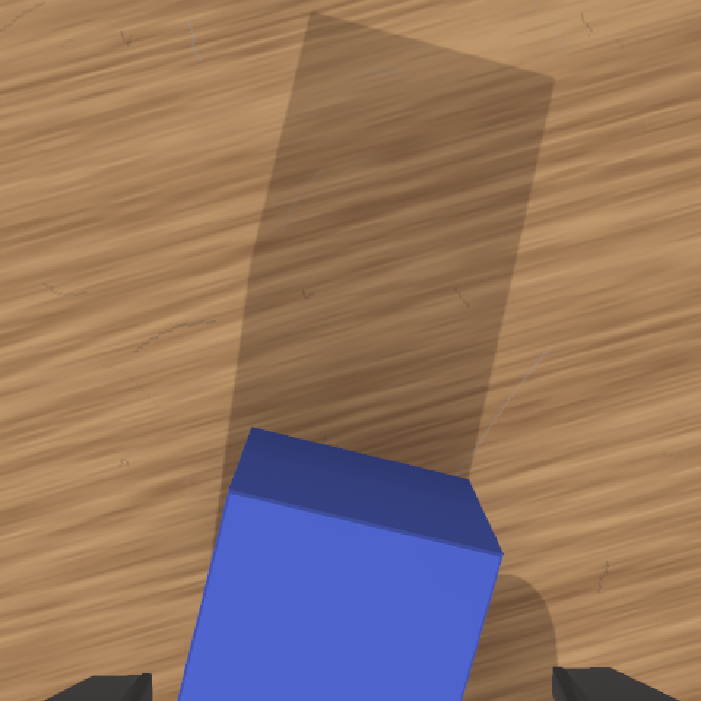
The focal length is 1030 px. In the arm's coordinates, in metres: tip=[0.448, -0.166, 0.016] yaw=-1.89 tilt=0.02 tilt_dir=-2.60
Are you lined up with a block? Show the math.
Block: at (341, 580)
Spot straight below the gripper: (349, 571)
Gap right in the picture ≈ -0.002 m
Gap up in the picture ≈ -0.002 m
Picture right, in the arm's axes = (cos(yaw), sin(yaw)) = (cos(-1.89), sin(-1.89)) = (-0.314, -0.949)
Picture up, in the arm's axes = (-sin(yaw), cos(yaw)) = (0.949, -0.314)
Move = gap right × picture right + gap up × picture up = -0.002 × (-0.314, -0.949) + (-0.002) × (0.949, -0.314) = (-0.001, 0.003) m
Target = tip + move = (0.448, -0.166) + (-0.001, 0.003) = (0.447, -0.163) m
Distance to move = √((-0.001)² + 0.003²) = 0.003 m
Lined up (within 0.02 m)? 0.003 < 0.02, so yes
